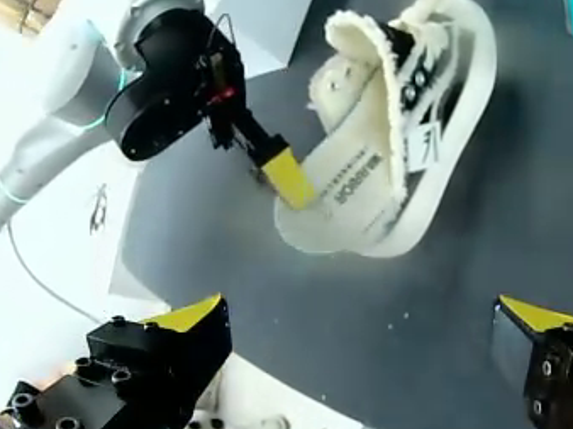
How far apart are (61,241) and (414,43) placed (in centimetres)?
156.6

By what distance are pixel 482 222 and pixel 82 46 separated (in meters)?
0.402

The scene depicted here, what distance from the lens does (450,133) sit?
10.04 inches

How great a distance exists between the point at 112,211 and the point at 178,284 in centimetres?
91.1

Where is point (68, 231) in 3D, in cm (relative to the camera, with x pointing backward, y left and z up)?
(-135.3, 95.8, -9.6)

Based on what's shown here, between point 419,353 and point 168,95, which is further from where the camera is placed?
point 419,353

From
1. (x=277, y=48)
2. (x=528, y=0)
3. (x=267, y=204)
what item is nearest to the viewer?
(x=528, y=0)

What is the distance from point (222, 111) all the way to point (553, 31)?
0.299 m

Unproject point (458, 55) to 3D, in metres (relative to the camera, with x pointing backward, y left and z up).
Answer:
(-0.243, -0.134, 0.128)

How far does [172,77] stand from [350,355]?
0.880 feet

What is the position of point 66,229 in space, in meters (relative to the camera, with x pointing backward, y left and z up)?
(-1.345, 0.962, -0.089)

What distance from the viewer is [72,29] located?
0.284 meters

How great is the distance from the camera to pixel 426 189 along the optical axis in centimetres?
25.7

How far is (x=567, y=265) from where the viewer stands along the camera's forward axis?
0.636ft

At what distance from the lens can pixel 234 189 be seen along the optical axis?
486mm

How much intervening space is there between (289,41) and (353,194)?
336mm

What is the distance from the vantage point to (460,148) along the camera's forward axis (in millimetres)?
262

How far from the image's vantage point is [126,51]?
26.4cm

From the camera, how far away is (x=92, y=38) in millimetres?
291

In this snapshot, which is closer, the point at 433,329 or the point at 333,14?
the point at 433,329

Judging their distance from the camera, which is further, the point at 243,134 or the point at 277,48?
the point at 277,48

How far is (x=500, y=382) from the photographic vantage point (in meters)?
0.207

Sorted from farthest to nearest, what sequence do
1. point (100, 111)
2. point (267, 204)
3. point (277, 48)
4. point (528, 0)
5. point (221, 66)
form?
point (277, 48), point (267, 204), point (100, 111), point (528, 0), point (221, 66)
